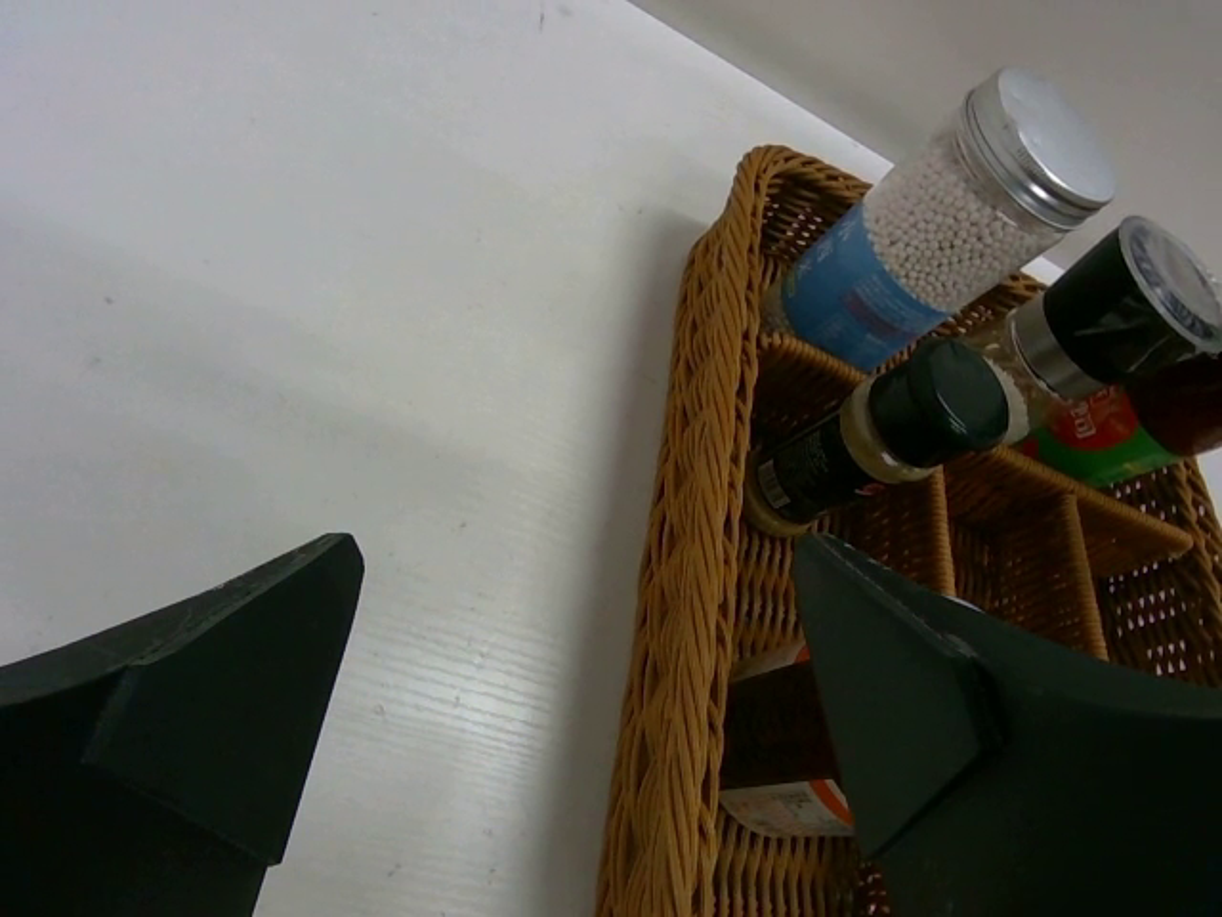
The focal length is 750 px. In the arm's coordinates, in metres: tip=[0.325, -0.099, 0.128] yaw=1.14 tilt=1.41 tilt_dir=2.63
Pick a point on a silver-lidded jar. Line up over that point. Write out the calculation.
Silver-lidded jar: pixel (1016, 170)
Where the gripper would land: (422, 679)
Offset right in the image ≈ 0.133 m
Offset up in the image ≈ 0.139 m
Image right, in the arm's axes = (cos(yaw), sin(yaw)) = (cos(1.14), sin(1.14)) = (0.418, 0.909)
Image up, in the arm's axes = (-sin(yaw), cos(yaw)) = (-0.909, 0.418)
Move = offset right * image right + offset up * image up = 0.133 * (0.418, 0.909) + 0.139 * (-0.909, 0.418) = (-0.071, 0.179) m
Goal = tip + move = (0.325, -0.099) + (-0.071, 0.179) = (0.254, 0.080) m
Length of the move = sqrt((-0.071)^2 + 0.179^2) = 0.193 m
Already lined up (within 0.02 m)? 0.193 >= 0.02, so no
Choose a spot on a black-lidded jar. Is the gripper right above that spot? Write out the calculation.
Black-lidded jar: pixel (930, 411)
Where the gripper would land: (422, 679)
Offset right in the image ≈ 0.124 m
Offset up in the image ≈ 0.071 m
Image right, in the arm's axes = (cos(yaw), sin(yaw)) = (cos(1.14), sin(1.14)) = (0.418, 0.909)
Image up, in the arm's axes = (-sin(yaw), cos(yaw)) = (-0.909, 0.418)
Move = offset right * image right + offset up * image up = 0.124 * (0.418, 0.909) + 0.071 * (-0.909, 0.418) = (-0.013, 0.142) m
Goal = tip + move = (0.325, -0.099) + (-0.013, 0.142) = (0.312, 0.043) m
Length of the move = sqrt((-0.013)^2 + 0.142^2) = 0.143 m
Lined up (within 0.02 m)? 0.143 >= 0.02, so no
